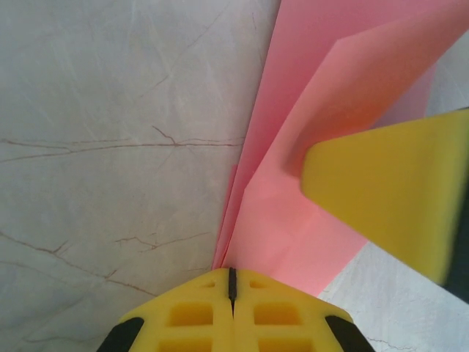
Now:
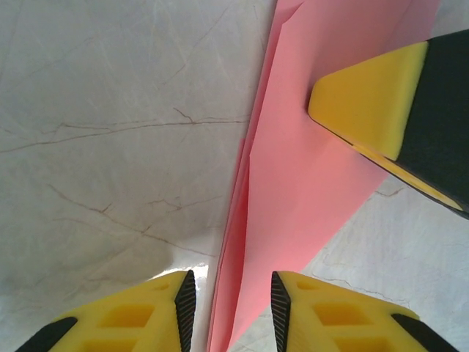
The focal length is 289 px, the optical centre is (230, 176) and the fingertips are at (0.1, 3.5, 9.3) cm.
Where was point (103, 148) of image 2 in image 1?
[59, 172]
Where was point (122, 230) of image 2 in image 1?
[80, 276]
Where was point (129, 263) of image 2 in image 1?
[86, 317]
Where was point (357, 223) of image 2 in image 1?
[362, 263]
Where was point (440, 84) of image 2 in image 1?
out of view
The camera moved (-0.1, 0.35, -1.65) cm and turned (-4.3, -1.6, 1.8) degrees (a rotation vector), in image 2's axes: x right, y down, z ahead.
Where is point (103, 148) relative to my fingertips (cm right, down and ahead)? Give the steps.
Match in image 1: (59, 172)
Lens distortion: small
Corrected for the turn = (59, 172) rotated by (4.3, 1.6, -1.8) degrees = (69, 156)
Shift in x = 69 - 103 = -34 px
Pixels from centre = 69 - 230 = -161 px
Depth = (focal length * move right - pixels from centre * move ahead) / shift = (289 * (-0.1) - (-161) * (-1.65)) / (-34) = (-28.9 - 265.65) / (-34) = -294.55 / (-34) = 8.7 cm
Right of the camera = (x - centre x) * depth / focal length = (103 - 230) * 8.7 / 289 = -3.8 cm
Down from the camera = (y - centre y) * depth / focal length = (148 - 176) * 8.7 / 289 = -0.8 cm
Offset = (right, down, depth) - fingertips = (-3.8, -0.8, 8.7) - (0.1, 3.5, 9.3) = (-3.9, -4.3, -0.6) cm
Would the fingertips close on that exact spot? no
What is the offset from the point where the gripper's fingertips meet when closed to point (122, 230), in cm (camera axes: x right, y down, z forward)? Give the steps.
Match in image 1: (80, 276)
Lens distortion: small
Corrected for the turn = (80, 276) rotated by (4.3, 1.6, -1.8) degrees = (96, 255)
Shift in x = 96 - 122 = -26 px
Pixels from centre = 96 - 230 = -134 px
Depth = (focal length * move right - pixels from centre * move ahead) / shift = (289 * (-0.1) - (-134) * (-1.65)) / (-26) = (-28.9 - 221.1) / (-26) = -250 / (-26) = 9.6 cm
Right of the camera = (x - centre x) * depth / focal length = (122 - 230) * 9.6 / 289 = -3.6 cm
Down from the camera = (y - centre y) * depth / focal length = (230 - 176) * 9.6 / 289 = 1.8 cm
Offset = (right, down, depth) - fingertips = (-3.6, 1.8, 9.6) - (0.1, 3.5, 9.3) = (-3.7, -1.7, 0.3) cm
Would the fingertips close on that exact spot? maybe
